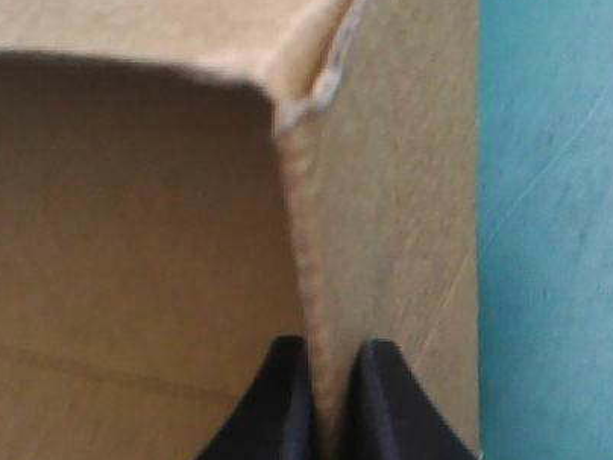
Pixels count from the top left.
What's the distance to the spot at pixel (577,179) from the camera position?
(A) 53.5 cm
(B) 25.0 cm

(B) 25.0 cm

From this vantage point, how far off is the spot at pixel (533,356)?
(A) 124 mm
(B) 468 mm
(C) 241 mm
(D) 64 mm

(C) 241 mm

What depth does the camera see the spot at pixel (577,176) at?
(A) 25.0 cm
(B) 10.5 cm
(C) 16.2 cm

(A) 25.0 cm

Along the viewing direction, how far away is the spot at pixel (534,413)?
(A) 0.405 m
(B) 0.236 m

(B) 0.236 m

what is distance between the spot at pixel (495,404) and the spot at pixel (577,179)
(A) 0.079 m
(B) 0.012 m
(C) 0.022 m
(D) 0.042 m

(A) 0.079 m

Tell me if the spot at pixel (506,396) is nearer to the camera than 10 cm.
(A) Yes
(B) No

(B) No

